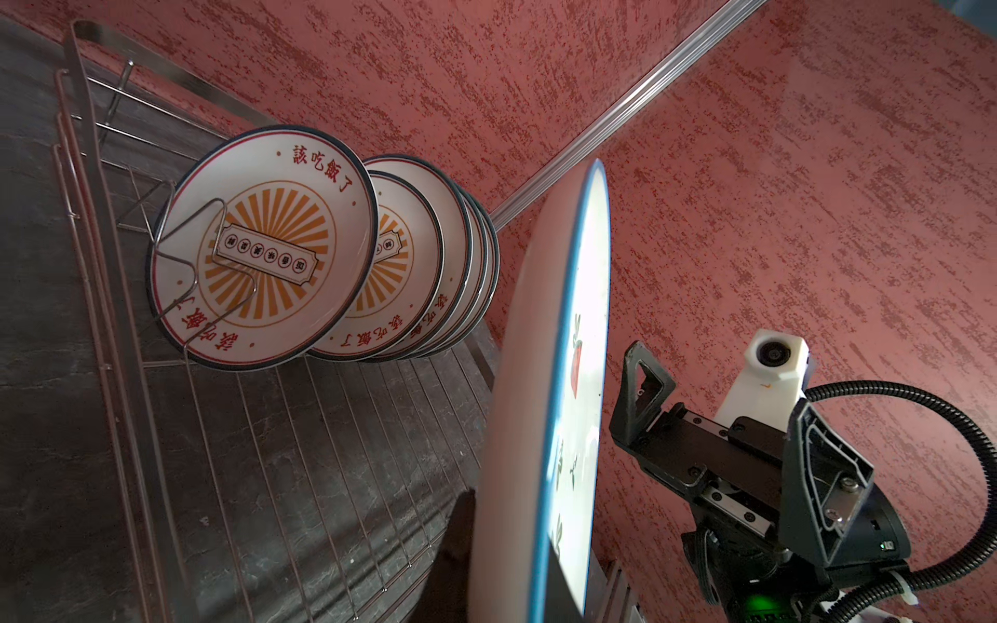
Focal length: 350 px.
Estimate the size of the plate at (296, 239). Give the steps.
Real span: about 17.9 cm
Edge pixels: (190, 357), (333, 137)
Span in pixels = sqrt((333 - 190)^2 + (357 - 137)^2) = 262 px
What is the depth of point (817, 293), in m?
0.60
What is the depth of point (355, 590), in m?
0.28
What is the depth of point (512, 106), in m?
0.65
